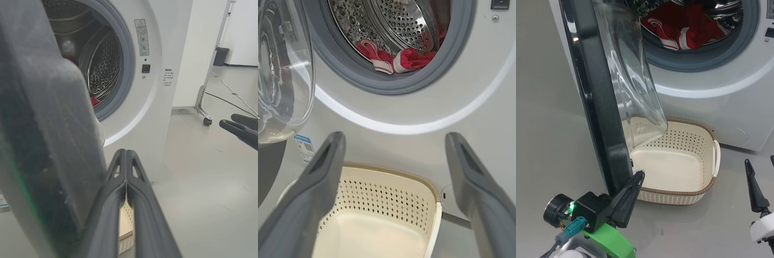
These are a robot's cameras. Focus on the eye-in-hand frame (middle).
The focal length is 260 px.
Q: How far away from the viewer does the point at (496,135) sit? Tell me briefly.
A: Roughly 0.402 meters.
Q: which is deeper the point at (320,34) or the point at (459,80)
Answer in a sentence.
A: The point at (320,34) is further.
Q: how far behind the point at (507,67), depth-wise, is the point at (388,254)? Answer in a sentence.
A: Depth difference is 0.185 meters.
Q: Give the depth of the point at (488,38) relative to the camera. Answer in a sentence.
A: Its depth is about 0.345 meters.
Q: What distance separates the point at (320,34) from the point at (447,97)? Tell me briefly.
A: Somewhere around 0.263 meters.
